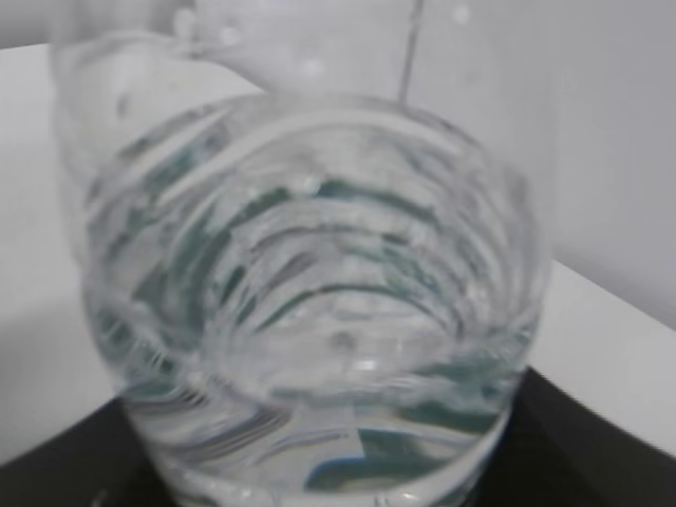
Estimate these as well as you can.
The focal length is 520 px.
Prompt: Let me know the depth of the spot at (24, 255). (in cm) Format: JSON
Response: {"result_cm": 33.8}

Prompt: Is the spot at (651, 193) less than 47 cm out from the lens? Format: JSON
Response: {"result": true}

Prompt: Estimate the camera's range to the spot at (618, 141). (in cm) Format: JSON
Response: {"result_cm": 32.4}

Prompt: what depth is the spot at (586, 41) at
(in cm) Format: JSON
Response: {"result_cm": 31.9}

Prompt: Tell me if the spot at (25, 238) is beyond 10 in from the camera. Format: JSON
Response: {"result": true}

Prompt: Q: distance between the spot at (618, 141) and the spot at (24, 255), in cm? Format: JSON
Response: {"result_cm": 38.3}

